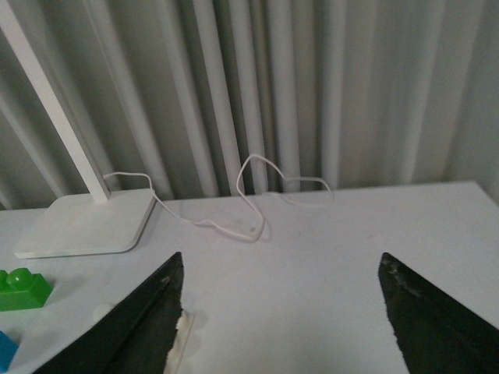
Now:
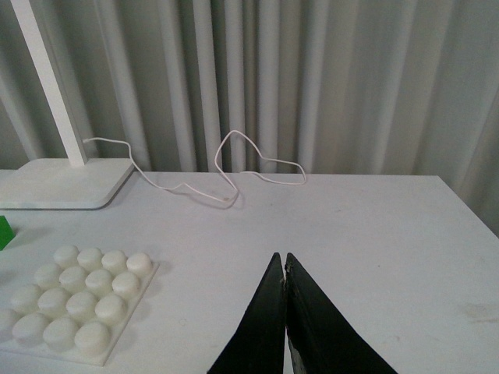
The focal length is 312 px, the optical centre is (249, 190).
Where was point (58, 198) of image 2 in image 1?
[88, 243]
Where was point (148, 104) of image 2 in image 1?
[163, 133]
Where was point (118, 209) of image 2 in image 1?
[147, 250]
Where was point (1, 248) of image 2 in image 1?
[42, 305]
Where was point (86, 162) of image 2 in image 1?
[108, 197]
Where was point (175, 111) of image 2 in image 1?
[192, 139]
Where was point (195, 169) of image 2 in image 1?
[217, 192]
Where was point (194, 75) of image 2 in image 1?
[207, 101]
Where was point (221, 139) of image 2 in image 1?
[241, 163]
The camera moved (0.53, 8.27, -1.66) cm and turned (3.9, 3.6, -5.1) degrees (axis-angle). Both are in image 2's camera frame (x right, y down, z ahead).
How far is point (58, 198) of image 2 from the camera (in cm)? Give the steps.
In image 1: (88, 243)
Lens distortion: small
With the camera's turn undone = (88, 243) rotated by (-3.9, -3.6, 5.1) degrees = (55, 251)
Parallax in y = 251 − 198 = 53 px
Pixels from centre = 251 − 190 = 61 px
Depth = (focal length × move down − pixels from centre × move ahead) ÷ parallax = (312 × 8.27 − 61 × (-1.66)) ÷ 53 = (2580.24 − (-101.26)) ÷ 53 = 2681.5 ÷ 53 = 50.6 cm
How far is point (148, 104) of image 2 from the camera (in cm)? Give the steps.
In image 1: (163, 133)
Lens distortion: small
With the camera's turn undone = (163, 133) rotated by (-3.9, -3.6, 5.1) degrees = (147, 145)
Parallax in y = 145 − 104 = 41 px
Pixels from centre = 145 − 190 = -45 px
Depth = (focal length × move down − pixels from centre × move ahead) ÷ parallax = (312 × 8.27 − (-45) × (-1.66)) ÷ 41 = (2580.24 − 74.7) ÷ 41 = 2505.54 ÷ 41 = 61.1 cm
